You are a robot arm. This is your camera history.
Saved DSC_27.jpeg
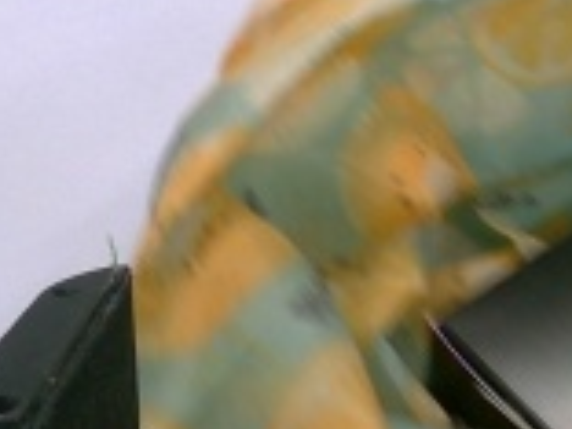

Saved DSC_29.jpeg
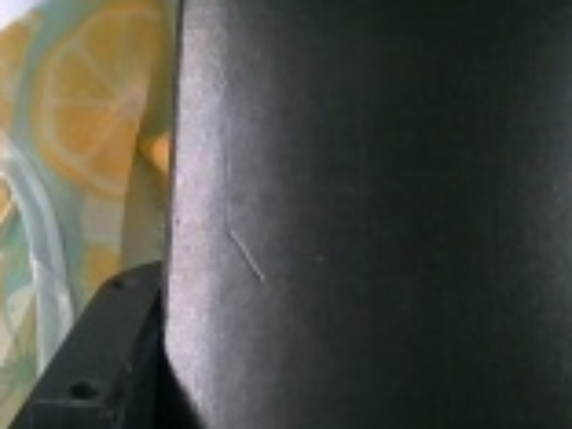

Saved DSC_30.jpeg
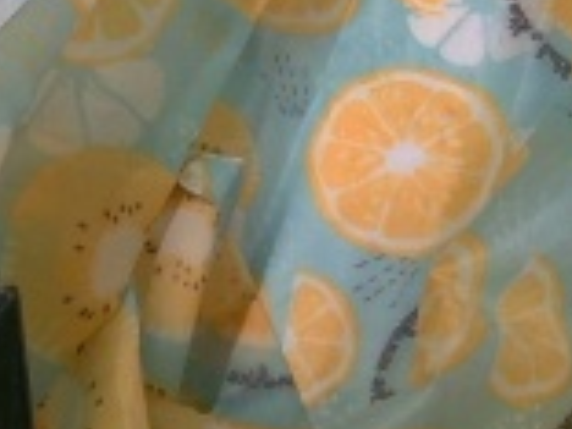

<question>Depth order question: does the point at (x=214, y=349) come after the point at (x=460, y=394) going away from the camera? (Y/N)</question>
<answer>Y</answer>
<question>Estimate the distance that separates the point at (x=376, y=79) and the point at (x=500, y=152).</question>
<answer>~4.0 cm</answer>
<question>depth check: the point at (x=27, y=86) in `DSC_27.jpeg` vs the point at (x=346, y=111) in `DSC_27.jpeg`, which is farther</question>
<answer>the point at (x=27, y=86) in `DSC_27.jpeg`</answer>
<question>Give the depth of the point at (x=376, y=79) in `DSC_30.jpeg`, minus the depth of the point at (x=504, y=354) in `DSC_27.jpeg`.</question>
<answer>7.0 cm</answer>
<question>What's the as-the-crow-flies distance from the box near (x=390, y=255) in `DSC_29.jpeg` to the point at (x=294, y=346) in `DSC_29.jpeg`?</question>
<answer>~1.4 cm</answer>
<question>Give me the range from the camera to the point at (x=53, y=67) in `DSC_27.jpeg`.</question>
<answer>~32.0 cm</answer>
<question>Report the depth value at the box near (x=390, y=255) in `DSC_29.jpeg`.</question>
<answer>~8.7 cm</answer>
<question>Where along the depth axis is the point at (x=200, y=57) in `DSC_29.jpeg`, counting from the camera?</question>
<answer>~9.5 cm</answer>
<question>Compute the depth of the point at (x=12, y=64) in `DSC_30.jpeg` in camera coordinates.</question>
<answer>~13.7 cm</answer>
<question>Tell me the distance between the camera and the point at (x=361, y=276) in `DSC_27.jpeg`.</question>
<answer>~16.9 cm</answer>
